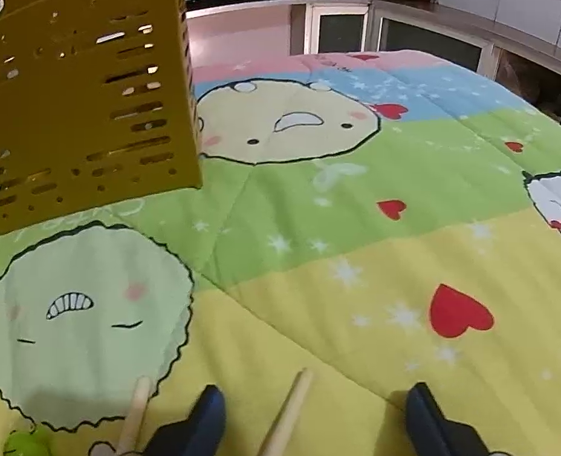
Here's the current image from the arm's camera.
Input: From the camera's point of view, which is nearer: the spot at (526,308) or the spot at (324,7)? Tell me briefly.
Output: the spot at (526,308)
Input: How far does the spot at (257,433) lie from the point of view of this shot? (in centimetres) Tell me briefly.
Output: Depth: 10.5 centimetres.
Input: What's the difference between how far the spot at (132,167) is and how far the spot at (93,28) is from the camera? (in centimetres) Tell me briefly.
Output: By about 5.2 centimetres.
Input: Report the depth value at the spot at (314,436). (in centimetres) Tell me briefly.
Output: Close to 10.4 centimetres.
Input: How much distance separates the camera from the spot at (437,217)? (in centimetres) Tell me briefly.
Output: 17.3 centimetres.
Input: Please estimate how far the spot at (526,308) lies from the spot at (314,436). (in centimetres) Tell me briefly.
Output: 10.4 centimetres or so.
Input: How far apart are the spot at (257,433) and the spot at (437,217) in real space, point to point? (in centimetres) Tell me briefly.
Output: About 13.0 centimetres, straight-line.
